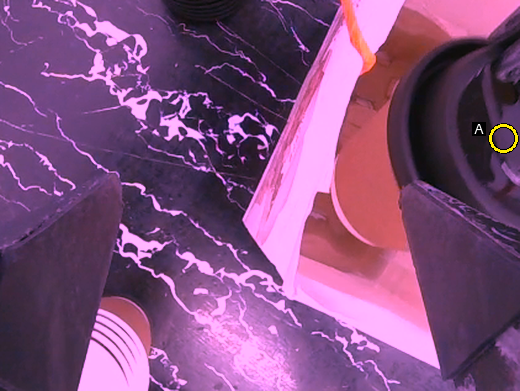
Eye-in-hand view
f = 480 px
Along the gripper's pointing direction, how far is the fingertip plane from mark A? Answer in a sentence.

Ignoring sideways offset, mark A is ahead of the fingertips along the tool axis by 2.3 cm.

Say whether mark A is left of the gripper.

no

